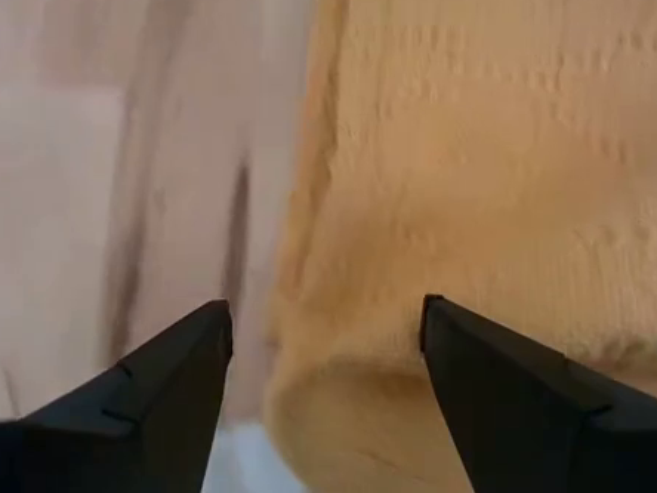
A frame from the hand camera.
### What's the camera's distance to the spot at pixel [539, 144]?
The spot at pixel [539, 144] sits about 153 millimeters away.

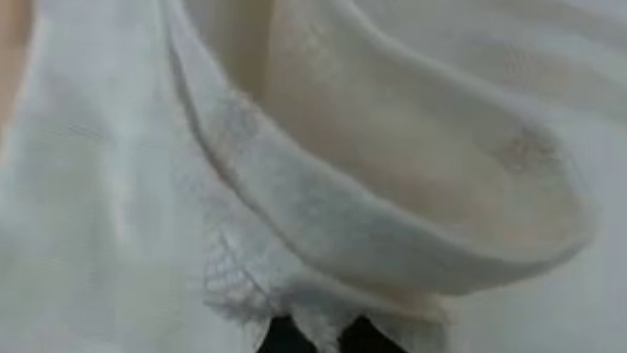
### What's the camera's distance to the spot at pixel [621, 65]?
The spot at pixel [621, 65] sits about 216 millimeters away.

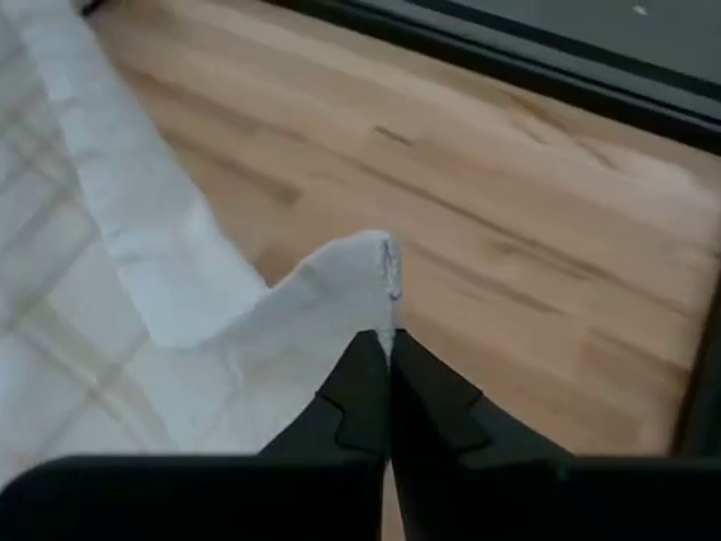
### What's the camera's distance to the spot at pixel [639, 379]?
The spot at pixel [639, 379] sits about 303 millimeters away.

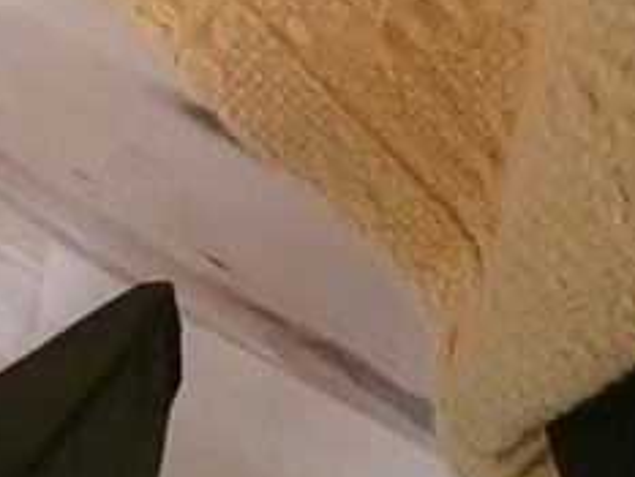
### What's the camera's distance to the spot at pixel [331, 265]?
The spot at pixel [331, 265] sits about 151 millimeters away.

